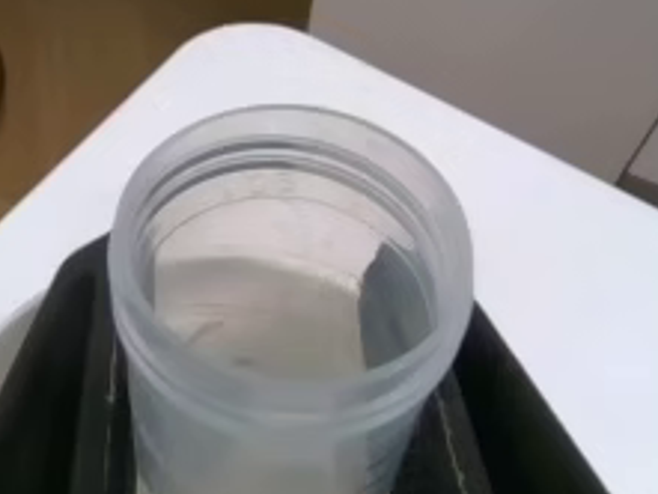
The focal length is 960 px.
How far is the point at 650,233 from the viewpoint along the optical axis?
0.269 metres

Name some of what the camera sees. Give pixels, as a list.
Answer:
- clear test tube (287, 418)

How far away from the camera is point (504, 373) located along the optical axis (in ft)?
0.339

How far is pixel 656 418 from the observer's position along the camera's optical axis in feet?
0.776

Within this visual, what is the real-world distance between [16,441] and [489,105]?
1.090m

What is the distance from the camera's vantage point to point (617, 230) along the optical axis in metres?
0.268

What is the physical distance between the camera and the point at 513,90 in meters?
1.118

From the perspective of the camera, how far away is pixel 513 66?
1.092 m

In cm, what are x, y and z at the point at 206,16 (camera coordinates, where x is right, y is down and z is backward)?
(-18.5, -34.0, -143.5)

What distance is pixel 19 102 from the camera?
4.233 ft

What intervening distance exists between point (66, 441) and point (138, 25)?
1.386 meters

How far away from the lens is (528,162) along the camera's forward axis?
27.9 centimetres

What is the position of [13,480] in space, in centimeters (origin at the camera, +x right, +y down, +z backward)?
(-2.9, 2.1, -8.3)

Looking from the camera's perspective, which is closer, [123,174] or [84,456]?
[84,456]

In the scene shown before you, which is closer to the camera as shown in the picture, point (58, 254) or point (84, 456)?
point (84, 456)

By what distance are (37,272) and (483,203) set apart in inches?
4.67

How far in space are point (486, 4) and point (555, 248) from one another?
0.818 m
